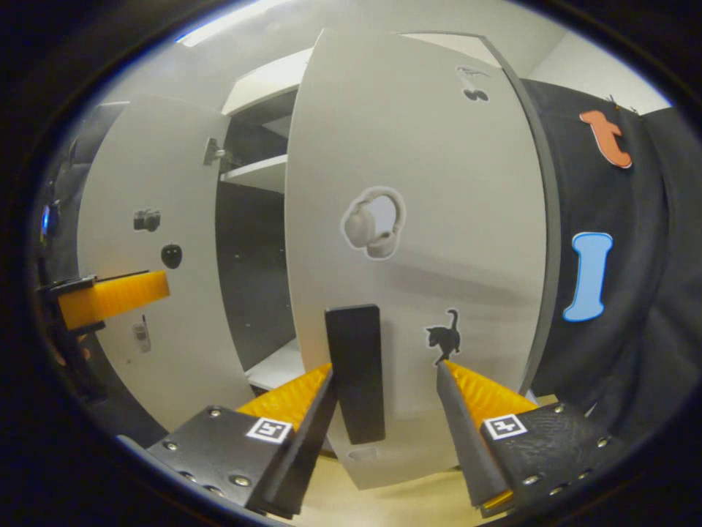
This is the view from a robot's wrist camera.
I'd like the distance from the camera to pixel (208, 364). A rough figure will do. 32cm
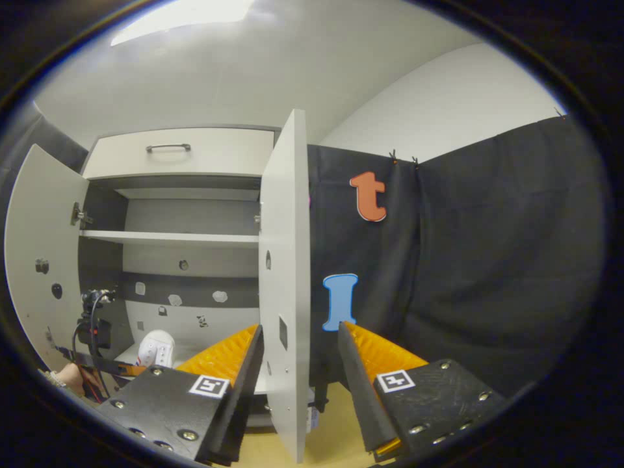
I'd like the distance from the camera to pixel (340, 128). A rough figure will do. 203cm
